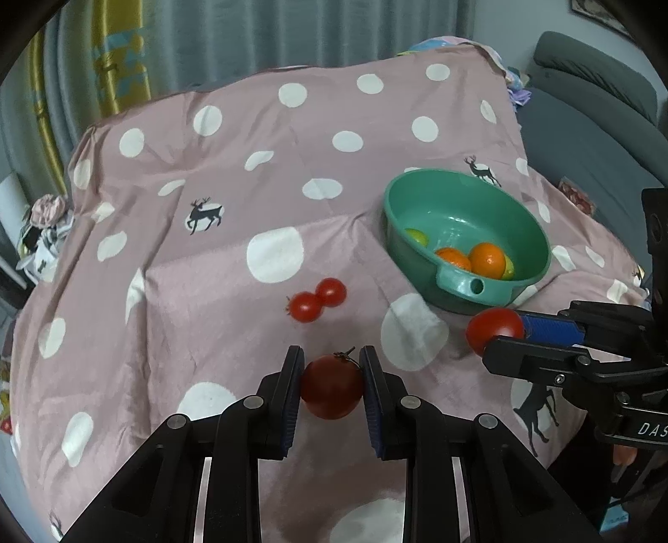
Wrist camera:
Q: Along the camera's viewing axis, how much farther is the point at (x=276, y=186) than the dark tomato located at (x=332, y=388)?
A: approx. 32.9 cm
Q: Along the camera's viewing axis, how much farther is the green bowl located at (x=419, y=196) than the point at (x=484, y=254)?
A: approx. 8.8 cm
Q: Along the camera's viewing axis, how much farther is the point at (x=274, y=148) than the point at (x=248, y=243)?
A: approx. 22.0 cm
Q: Along the camera's viewing axis, how much farther is the point at (x=370, y=77) than the point at (x=468, y=288)?
A: approx. 33.8 cm
Q: What depth does the camera see the point at (x=459, y=112) at?
A: approx. 50.8 cm
Q: The dark tomato located at (x=332, y=388) is how far from the point at (x=459, y=112)?
A: approx. 68.7 cm
Q: Measure how far the green bowl located at (x=419, y=196) and the point at (x=274, y=148) are from each other.
A: approx. 34.1 cm
